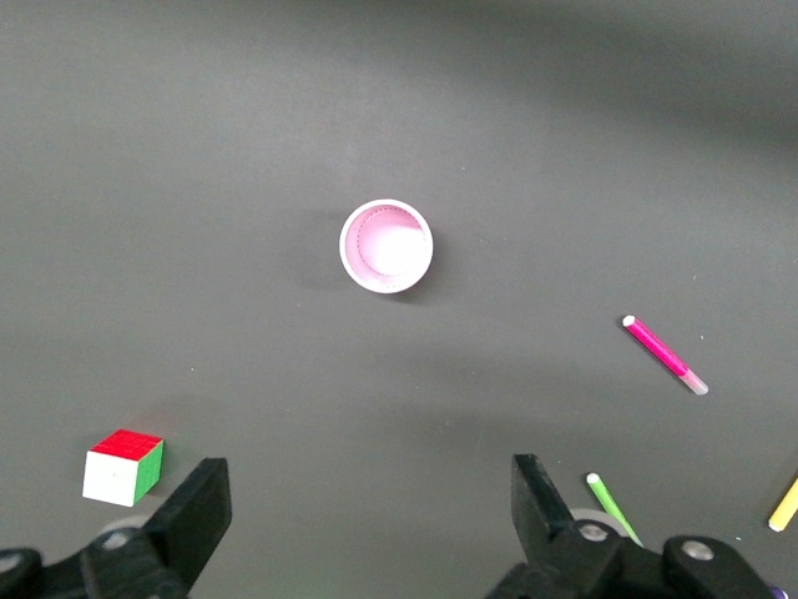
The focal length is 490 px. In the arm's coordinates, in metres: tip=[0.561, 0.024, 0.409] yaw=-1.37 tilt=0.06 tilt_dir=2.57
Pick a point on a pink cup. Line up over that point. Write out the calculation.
Pink cup: at (388, 245)
Where the gripper would land: (409, 311)
Offset right in the image ≈ -0.022 m
Offset up in the image ≈ 0.079 m
Image right, in the arm's axes = (cos(yaw), sin(yaw)) = (cos(-1.37), sin(-1.37)) = (0.199, -0.980)
Image up, in the arm's axes = (-sin(yaw), cos(yaw)) = (0.980, 0.199)
Move = offset right × image right + offset up × image up = -0.022 × (0.199, -0.980) + 0.079 × (0.980, 0.199) = (0.073, 0.037) m
Goal = tip + move = (0.561, 0.024) + (0.073, 0.037) = (0.634, 0.061) m
Length of the move = √(0.073² + 0.037²) = 0.082 m
Lined up already (within 0.02 m)? 0.082 ≥ 0.02, so no
